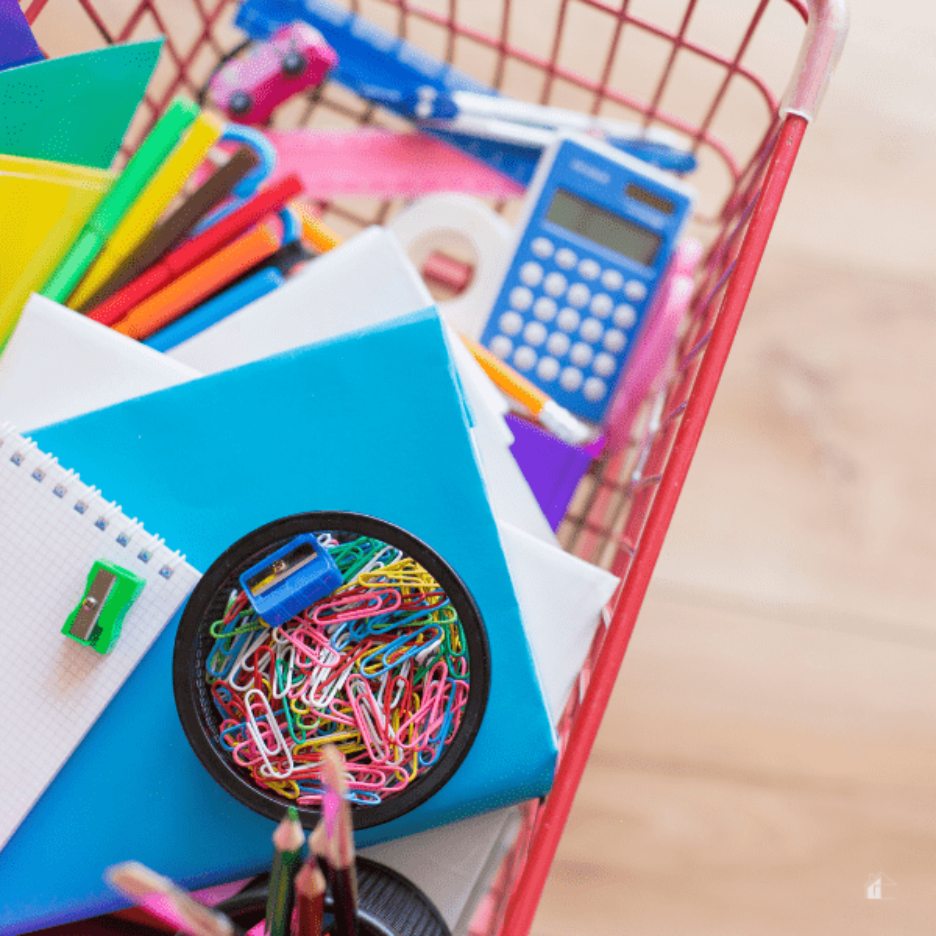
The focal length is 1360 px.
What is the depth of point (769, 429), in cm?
67.0
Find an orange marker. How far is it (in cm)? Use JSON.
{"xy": [200, 283], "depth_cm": 51.0}
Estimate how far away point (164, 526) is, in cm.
46.3
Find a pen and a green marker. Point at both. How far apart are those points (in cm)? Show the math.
Pen: pixel (195, 250), depth ≈ 51.1 cm
Green marker: pixel (120, 198), depth ≈ 50.5 cm
Offset across the image ≈ 3.2 cm
Depth offset = 51.1 − 50.5 = 0.6 cm
Straight-line distance = √(offset across the image² + depth offset²) = √(3.2² + 0.6²) = 3.3 cm
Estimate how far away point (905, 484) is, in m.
0.68
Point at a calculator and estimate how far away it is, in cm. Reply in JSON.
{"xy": [584, 269], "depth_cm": 57.5}
